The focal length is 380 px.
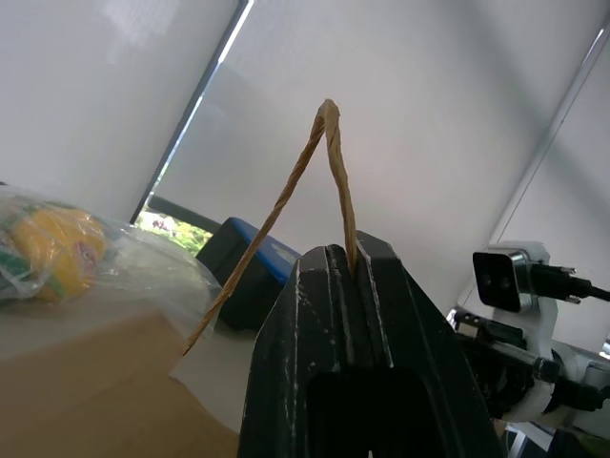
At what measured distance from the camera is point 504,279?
27.5 centimetres

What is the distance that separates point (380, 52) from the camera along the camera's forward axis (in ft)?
2.79

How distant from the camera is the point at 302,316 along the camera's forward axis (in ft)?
0.21

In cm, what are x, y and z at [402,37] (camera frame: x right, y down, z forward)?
(22.4, -44.7, 86.3)

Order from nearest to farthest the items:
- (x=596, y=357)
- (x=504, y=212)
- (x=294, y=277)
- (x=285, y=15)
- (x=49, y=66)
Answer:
(x=294, y=277) → (x=596, y=357) → (x=49, y=66) → (x=285, y=15) → (x=504, y=212)

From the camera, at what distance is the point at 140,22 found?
602mm

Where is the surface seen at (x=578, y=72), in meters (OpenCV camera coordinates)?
(0.844, -0.490, 1.150)

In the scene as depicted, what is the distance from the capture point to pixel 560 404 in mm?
274

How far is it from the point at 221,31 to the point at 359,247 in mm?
718

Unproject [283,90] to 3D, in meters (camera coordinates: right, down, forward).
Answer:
(-0.047, -0.293, 0.782)

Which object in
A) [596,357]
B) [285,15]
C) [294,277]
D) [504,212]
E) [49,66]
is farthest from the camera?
[504,212]

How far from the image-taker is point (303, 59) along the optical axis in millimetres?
782

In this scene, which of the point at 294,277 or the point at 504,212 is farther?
the point at 504,212

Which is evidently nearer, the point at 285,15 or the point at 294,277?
the point at 294,277

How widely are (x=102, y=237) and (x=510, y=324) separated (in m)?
0.40

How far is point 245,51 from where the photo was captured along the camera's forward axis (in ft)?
2.38

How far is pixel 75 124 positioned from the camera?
594 millimetres

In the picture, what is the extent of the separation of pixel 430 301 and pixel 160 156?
0.70m

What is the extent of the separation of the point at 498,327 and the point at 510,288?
0.03 m

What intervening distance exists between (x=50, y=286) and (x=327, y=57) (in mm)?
692

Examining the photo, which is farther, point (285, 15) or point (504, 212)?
point (504, 212)

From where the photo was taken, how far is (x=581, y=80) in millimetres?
1155

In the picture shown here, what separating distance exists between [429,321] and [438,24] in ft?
3.33
